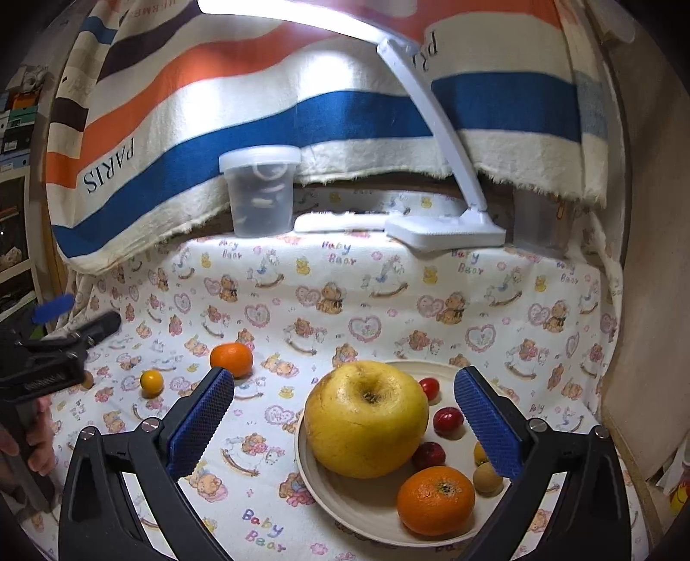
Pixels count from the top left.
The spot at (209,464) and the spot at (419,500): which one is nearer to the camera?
the spot at (419,500)
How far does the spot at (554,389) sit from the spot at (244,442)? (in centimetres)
34cm
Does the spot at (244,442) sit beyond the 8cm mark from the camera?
yes
